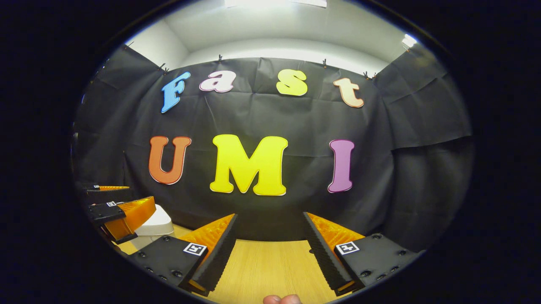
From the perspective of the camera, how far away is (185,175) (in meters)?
0.551

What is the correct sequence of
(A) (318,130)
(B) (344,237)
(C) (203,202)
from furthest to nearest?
(A) (318,130), (C) (203,202), (B) (344,237)

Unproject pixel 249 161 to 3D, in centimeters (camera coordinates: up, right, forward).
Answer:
(-2.8, -9.2, 57.3)

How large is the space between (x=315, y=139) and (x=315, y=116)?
5.65 inches

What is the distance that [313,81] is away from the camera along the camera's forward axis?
688 mm

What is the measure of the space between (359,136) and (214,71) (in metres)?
0.995

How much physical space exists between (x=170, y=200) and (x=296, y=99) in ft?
2.965

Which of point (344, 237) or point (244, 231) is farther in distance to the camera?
point (244, 231)

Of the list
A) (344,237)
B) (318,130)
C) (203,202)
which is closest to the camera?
(344,237)

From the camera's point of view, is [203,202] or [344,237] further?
[203,202]

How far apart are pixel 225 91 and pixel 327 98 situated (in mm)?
587

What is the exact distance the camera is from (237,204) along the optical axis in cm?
55.3

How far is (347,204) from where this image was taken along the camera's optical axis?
1.910 ft

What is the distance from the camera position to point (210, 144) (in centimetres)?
58.2

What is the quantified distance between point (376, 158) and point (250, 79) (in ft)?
2.966

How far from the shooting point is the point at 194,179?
0.552 meters

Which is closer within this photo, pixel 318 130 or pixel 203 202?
pixel 203 202

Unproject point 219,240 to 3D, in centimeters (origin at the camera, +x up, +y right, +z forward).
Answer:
(-7.7, -4.2, 8.3)

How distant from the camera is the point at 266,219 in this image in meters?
0.564

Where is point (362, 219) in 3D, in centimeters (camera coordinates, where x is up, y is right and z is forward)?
(-42.1, 53.2, 56.5)

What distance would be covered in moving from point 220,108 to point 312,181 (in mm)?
600

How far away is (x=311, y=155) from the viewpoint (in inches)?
23.50

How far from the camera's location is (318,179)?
0.578 m
